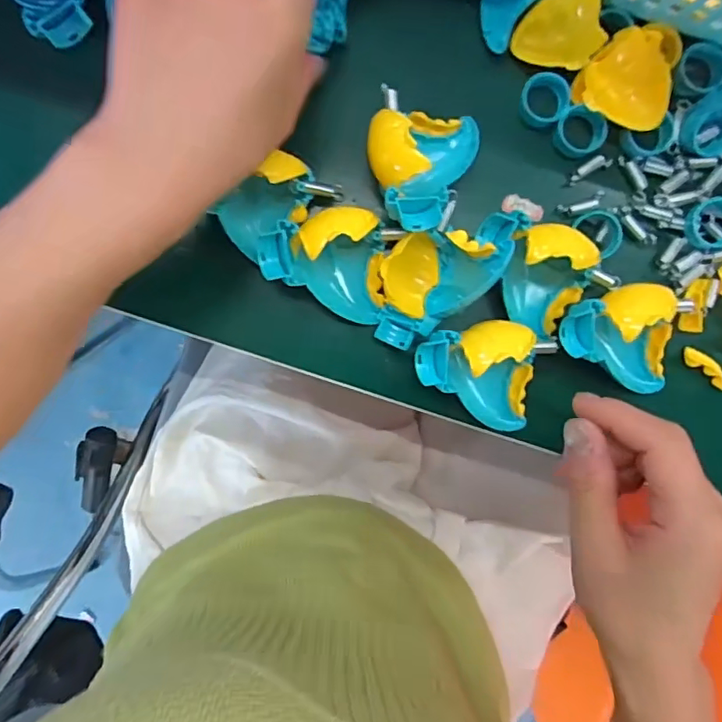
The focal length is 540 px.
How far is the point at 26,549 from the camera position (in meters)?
0.95

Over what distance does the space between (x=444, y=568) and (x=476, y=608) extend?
0.04 meters

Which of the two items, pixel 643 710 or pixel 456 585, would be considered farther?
pixel 456 585

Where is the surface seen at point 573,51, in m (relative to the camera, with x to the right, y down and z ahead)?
(0.113, -0.165, 0.286)

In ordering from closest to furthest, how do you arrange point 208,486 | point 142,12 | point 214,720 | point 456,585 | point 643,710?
point 214,720, point 142,12, point 643,710, point 456,585, point 208,486

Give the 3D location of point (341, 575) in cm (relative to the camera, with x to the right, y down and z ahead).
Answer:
(-1.2, 13.4, 33.4)

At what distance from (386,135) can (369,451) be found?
28.5 cm

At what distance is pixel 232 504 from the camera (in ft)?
1.46

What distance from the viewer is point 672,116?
0.29m

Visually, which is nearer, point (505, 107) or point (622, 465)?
point (622, 465)

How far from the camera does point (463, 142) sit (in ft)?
0.95

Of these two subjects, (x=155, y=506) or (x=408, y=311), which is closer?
(x=408, y=311)

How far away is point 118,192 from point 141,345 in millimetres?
926

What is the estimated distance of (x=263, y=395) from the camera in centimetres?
44.7

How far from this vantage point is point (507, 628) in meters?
0.45

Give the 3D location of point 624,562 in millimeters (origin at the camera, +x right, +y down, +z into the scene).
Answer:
(109, 83, 222)

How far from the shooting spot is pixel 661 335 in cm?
28.8

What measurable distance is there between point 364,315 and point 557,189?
13.0 cm

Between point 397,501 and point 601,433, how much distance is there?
253 millimetres

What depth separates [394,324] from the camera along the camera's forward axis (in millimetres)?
286

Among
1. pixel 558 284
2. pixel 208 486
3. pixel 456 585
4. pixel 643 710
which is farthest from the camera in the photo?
pixel 208 486

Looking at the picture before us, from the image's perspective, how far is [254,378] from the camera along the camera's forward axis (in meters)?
0.46
